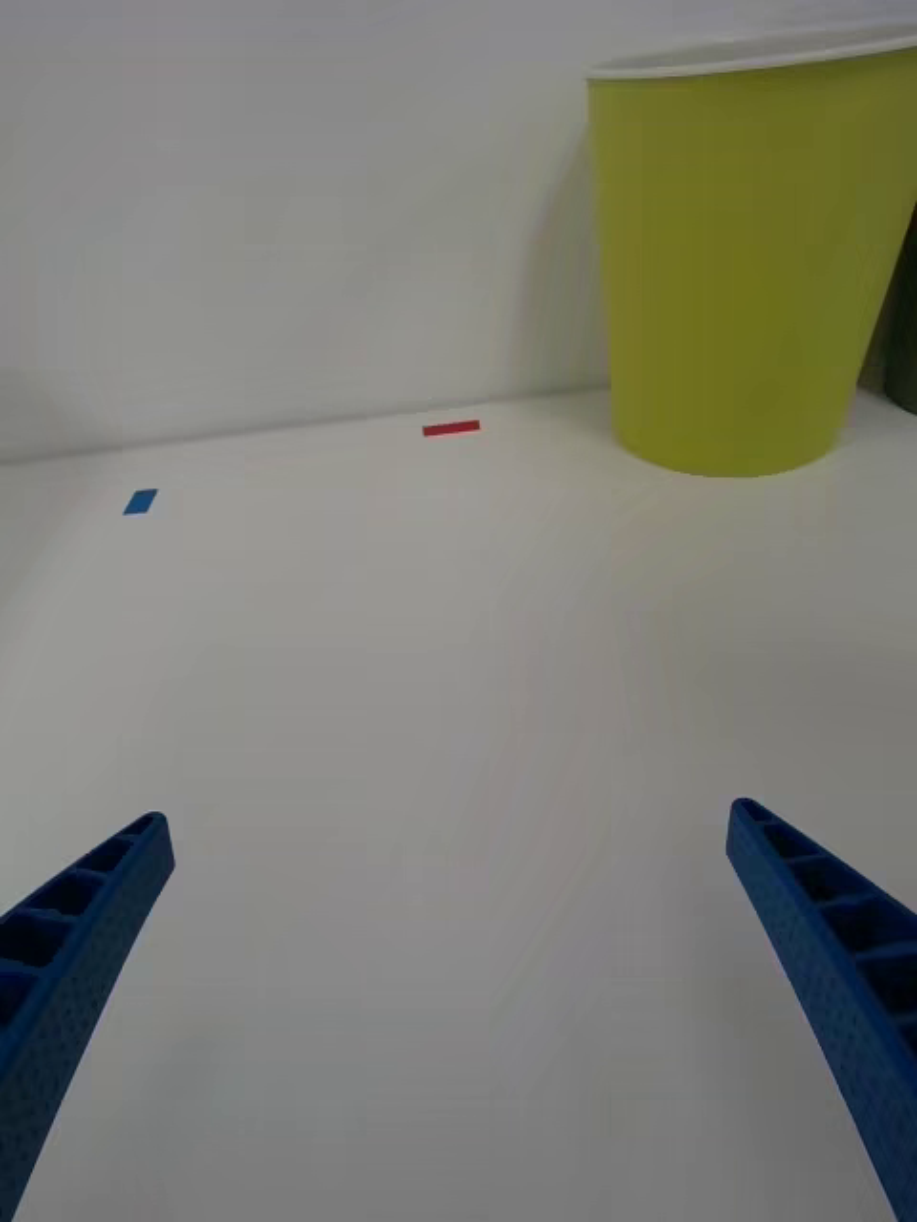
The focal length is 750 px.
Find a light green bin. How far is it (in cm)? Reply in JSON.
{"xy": [746, 268], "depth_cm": 39.8}
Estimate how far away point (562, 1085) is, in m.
0.224
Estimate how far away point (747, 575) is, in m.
0.406
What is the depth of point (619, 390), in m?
0.516
